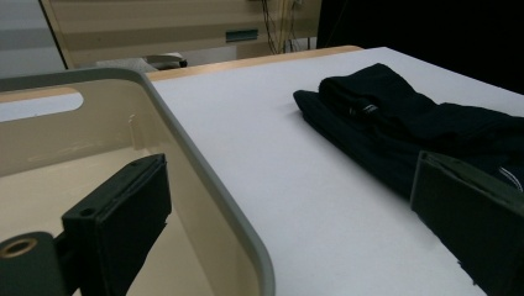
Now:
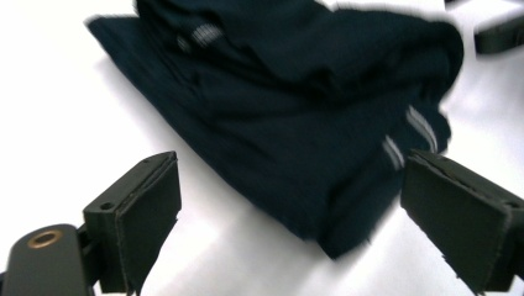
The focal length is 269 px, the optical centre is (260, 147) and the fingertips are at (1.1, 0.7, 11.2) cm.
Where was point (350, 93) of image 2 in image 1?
[461, 150]
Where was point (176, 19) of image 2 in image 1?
[351, 98]
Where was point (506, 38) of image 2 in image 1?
out of view
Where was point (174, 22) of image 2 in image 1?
[351, 100]
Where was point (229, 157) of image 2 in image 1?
[398, 170]
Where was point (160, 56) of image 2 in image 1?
[338, 116]
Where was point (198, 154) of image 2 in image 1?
[364, 168]
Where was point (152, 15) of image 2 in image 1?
[332, 92]
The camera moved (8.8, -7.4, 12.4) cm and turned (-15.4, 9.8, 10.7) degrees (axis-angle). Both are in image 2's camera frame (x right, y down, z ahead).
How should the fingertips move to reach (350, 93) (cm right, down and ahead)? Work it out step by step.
In image 1: (461, 150)
Lens distortion: small
Without the rotation = (461, 150) rotated by (15.4, -9.8, -10.7) degrees = (395, 48)
Disparity in x = 395 - 350 = 45 px
Pixels from centre = 395 - 260 = 135 px
Depth = (focal length * move right - pixels from centre * move ahead) / disparity = (269 * 8.8 - 135 * 12.4) / 45 = (2367.2 - 1674) / 45 = 693.2 / 45 = 15.4 cm
Right of the camera = (x - centre x) * depth / focal length = (350 - 260) * 15.4 / 269 = 5.2 cm
Down from the camera = (y - centre y) * depth / focal length = (93 - 147) * 15.4 / 269 = -3.1 cm
Offset = (right, down, depth) - fingertips = (5.2, -3.1, 15.4) - (1.1, 0.7, 11.2) = (4.1, -3.8, 4.2) cm
Is that point where the fingertips would close? no
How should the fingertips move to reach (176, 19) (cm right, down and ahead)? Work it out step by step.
In image 1: (351, 98)
Lens distortion: small
Without the rotation = (351, 98) rotated by (15.4, -9.8, -10.7) degrees = (290, 8)
Disparity in x = 290 - 176 = 114 px
Pixels from centre = 290 - 260 = 30 px
Depth = (focal length * move right - pixels from centre * move ahead) / disparity = (269 * 8.8 - 30 * 12.4) / 114 = (2367.2 - 372) / 114 = 1995.2 / 114 = 17.5 cm
Right of the camera ≈ -5.6 cm
Down from the camera ≈ -8.5 cm
Offset = (right, down, depth) - fingertips = (-5.6, -8.5, 17.5) - (1.1, 0.7, 11.2) = (-6.7, -9.2, 6.3) cm
Is that point where the fingertips would close? no
